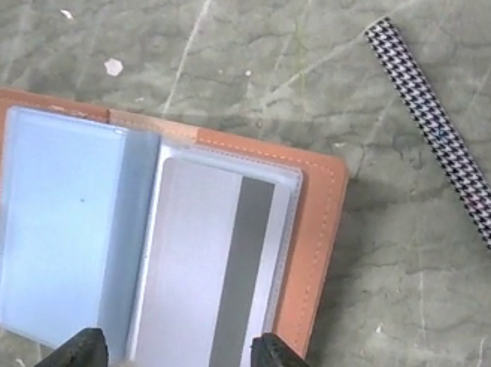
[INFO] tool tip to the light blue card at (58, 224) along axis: 8.3 centimeters
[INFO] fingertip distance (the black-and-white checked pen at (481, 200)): 10.2 centimeters
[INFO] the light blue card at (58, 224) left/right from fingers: 5.4 centimeters left
